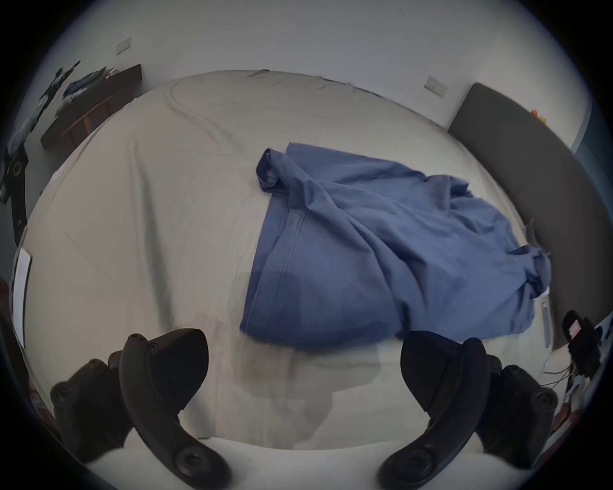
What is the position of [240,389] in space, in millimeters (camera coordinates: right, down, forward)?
(-50, 110, 105)

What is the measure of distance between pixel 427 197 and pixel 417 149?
0.861 ft

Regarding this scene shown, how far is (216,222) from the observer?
0.174 metres

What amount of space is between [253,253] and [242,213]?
51 millimetres

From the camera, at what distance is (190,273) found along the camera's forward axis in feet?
0.468

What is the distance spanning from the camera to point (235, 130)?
0.278 m

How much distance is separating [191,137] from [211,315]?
0.315m

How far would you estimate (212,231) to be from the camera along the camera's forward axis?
0.168 meters

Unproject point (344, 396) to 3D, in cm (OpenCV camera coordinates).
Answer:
(3.0, 12.3, 11.3)

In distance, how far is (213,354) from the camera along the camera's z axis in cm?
11.4

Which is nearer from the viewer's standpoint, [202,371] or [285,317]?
[202,371]

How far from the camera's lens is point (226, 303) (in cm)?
13.7

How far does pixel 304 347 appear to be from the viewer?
13.1 centimetres

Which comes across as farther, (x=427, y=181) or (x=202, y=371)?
(x=427, y=181)

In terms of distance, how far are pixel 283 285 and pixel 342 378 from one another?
93mm

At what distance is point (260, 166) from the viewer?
0.212 metres

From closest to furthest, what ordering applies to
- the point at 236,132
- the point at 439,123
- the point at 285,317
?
the point at 285,317
the point at 236,132
the point at 439,123

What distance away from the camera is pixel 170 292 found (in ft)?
0.425

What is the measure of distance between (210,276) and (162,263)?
0.183 ft

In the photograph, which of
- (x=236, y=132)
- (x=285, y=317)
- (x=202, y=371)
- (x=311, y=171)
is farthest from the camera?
(x=236, y=132)

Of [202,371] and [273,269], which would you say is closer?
[202,371]

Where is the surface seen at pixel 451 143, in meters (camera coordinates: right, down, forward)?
(0.742, -0.526, 0.636)

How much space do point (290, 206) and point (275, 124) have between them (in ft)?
0.780
